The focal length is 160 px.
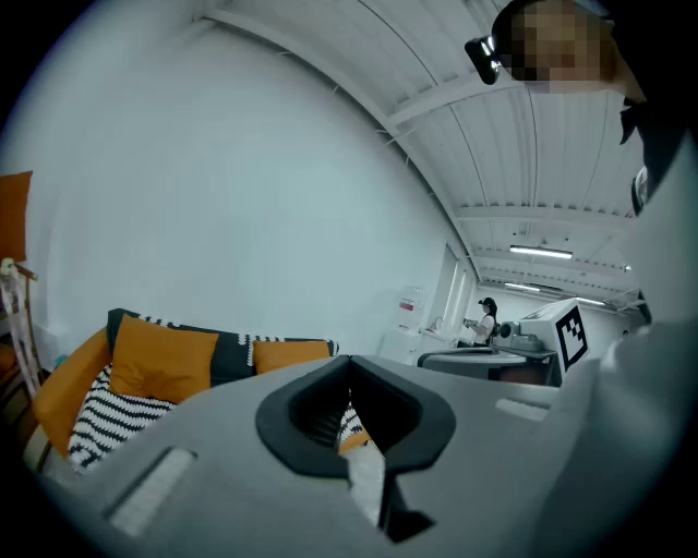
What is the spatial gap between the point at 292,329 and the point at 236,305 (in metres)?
0.444

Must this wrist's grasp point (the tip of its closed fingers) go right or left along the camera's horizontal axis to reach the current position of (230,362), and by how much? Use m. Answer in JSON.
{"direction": "left", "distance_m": 0.698}

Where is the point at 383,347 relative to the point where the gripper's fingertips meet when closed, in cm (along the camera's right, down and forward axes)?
(39.1, 76.7, 169.6)

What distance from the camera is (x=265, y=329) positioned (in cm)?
103.8

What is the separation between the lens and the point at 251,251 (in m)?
0.950

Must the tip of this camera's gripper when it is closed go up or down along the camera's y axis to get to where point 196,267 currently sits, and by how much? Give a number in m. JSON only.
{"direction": "up", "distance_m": 0.106}

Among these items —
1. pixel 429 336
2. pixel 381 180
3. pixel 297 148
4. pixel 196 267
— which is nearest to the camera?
pixel 196 267

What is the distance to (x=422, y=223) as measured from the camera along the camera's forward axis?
7.705ft

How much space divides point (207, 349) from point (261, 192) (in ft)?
3.280

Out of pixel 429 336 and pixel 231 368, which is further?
pixel 429 336

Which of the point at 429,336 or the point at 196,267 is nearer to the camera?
the point at 196,267

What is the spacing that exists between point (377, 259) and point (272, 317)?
1.168 m

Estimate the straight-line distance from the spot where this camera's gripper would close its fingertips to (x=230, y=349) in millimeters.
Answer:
1062

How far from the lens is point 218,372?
711 millimetres

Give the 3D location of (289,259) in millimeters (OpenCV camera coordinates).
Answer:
(-421, -120, 1123)

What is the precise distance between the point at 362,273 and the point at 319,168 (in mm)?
1014

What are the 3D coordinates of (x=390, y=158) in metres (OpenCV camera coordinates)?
(0.525, -1.486, 1.771)

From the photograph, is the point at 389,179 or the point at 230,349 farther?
the point at 389,179

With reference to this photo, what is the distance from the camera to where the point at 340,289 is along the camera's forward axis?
144.0 centimetres

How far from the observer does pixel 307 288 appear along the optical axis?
1.228 meters

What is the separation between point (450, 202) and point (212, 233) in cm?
361.6

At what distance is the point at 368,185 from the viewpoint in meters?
1.558

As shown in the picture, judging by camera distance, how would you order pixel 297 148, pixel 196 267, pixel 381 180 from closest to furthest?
pixel 196 267 < pixel 297 148 < pixel 381 180

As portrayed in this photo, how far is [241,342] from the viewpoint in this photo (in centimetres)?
87.9

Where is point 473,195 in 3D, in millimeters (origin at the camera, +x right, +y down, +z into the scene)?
(2182, -1424, 2302)

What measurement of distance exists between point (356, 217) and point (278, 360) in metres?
1.317

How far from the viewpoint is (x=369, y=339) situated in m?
1.732
